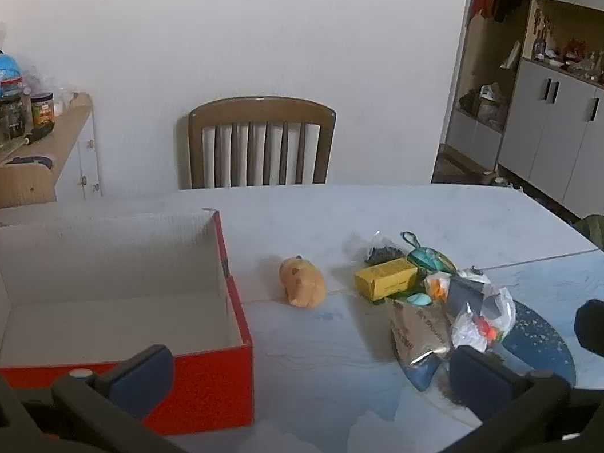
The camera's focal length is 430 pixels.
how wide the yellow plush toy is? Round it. Maybe 0.05 m.
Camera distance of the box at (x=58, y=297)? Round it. It's roughly 0.44 m from the lens.
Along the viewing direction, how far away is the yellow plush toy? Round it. Its depth is about 0.47 m.
